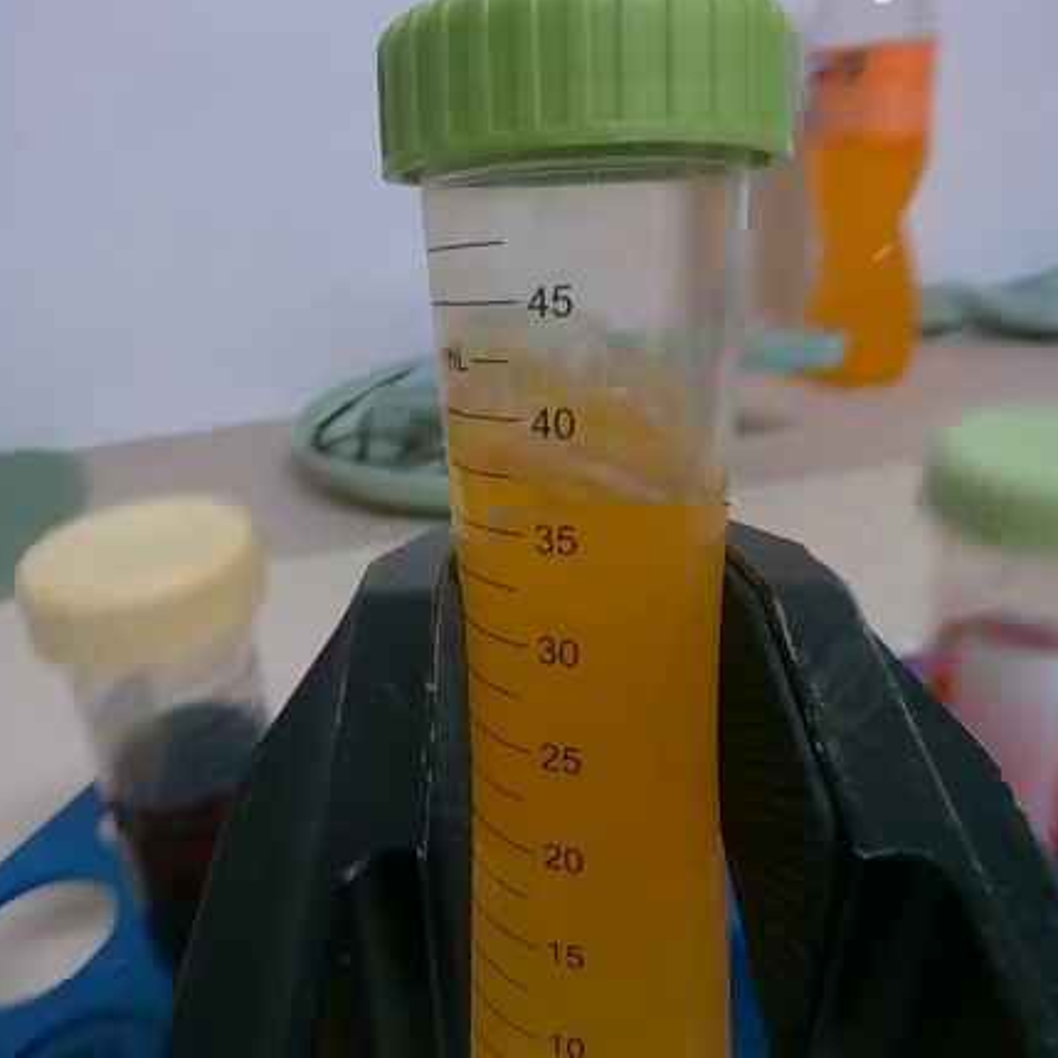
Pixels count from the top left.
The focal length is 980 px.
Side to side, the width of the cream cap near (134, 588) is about 3.4 centimeters.
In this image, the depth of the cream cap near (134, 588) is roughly 14.0 centimeters.
